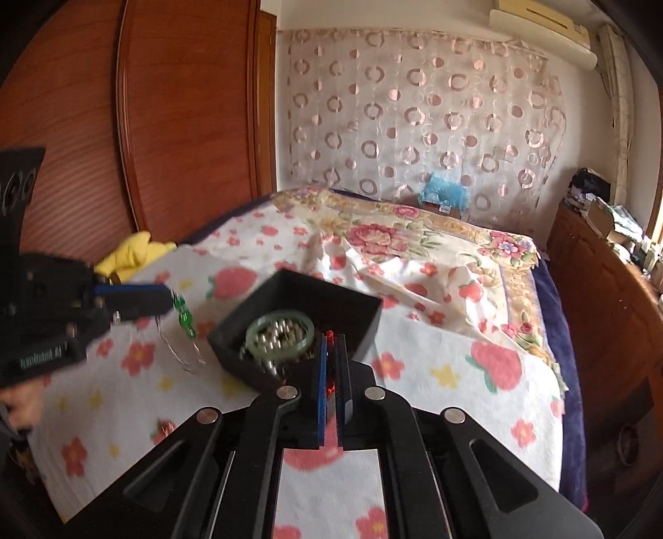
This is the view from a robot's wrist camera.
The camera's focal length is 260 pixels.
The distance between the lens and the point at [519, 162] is 133.2 cm.
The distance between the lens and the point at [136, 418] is 17.9 cm.
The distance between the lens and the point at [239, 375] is 22.5 cm.
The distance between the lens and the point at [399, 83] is 142.0 cm.
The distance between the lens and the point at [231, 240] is 88.8 cm.
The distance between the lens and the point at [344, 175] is 203.8 cm.
